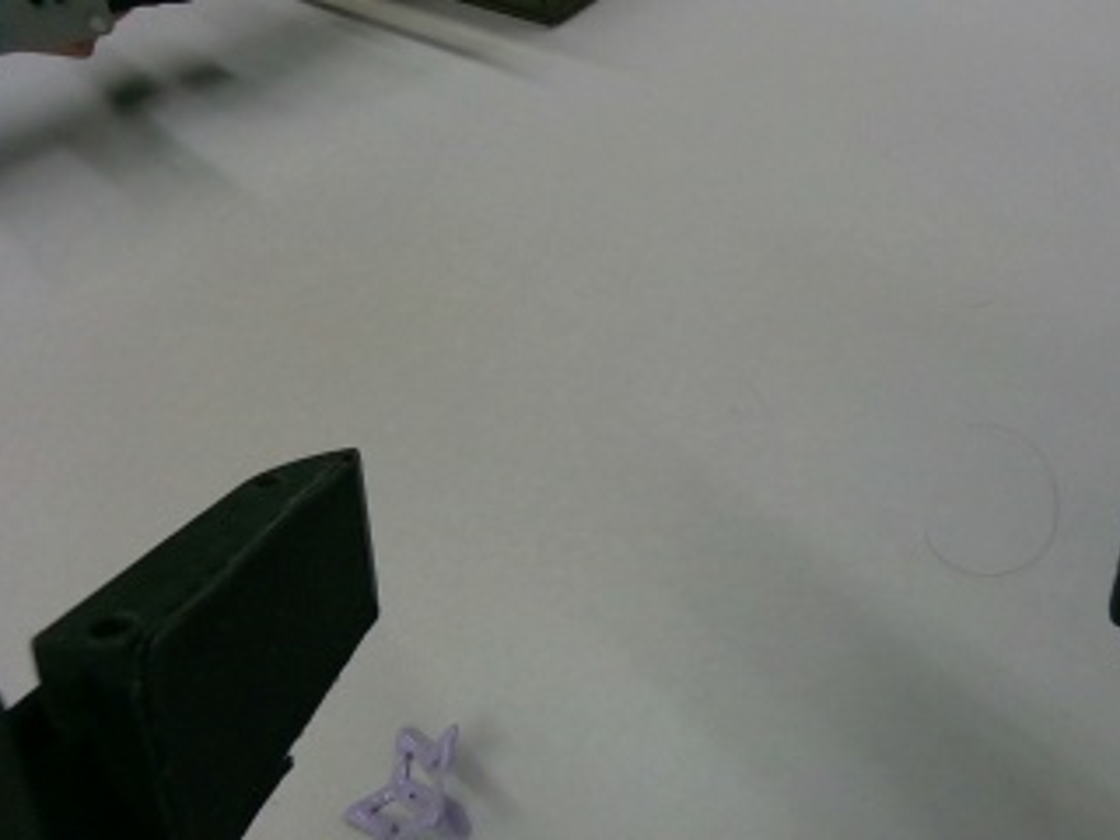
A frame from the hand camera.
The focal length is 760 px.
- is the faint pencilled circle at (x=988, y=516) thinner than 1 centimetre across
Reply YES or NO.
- NO.
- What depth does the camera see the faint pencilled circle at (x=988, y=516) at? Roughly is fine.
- The camera is 6 inches from the faint pencilled circle at (x=988, y=516).
